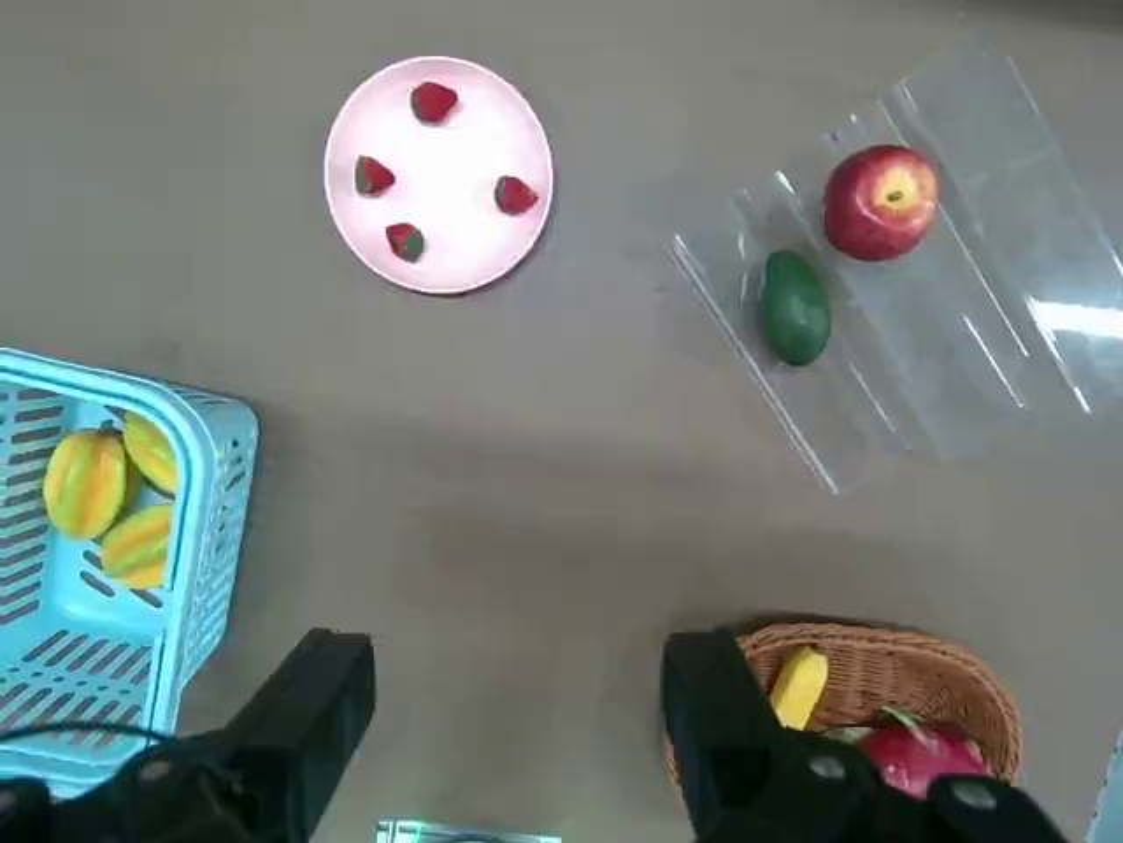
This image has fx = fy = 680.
farther target (the brown wicker basket @ (915,671), the green avocado @ (793,308))	the brown wicker basket
width across the green avocado @ (793,308)	2 inches
physical length of the green avocado @ (793,308)	4 inches
width across the red apple @ (883,192)	3 inches
the red apple @ (883,192)/the light blue plastic basket @ (102,650) closer to camera	the red apple
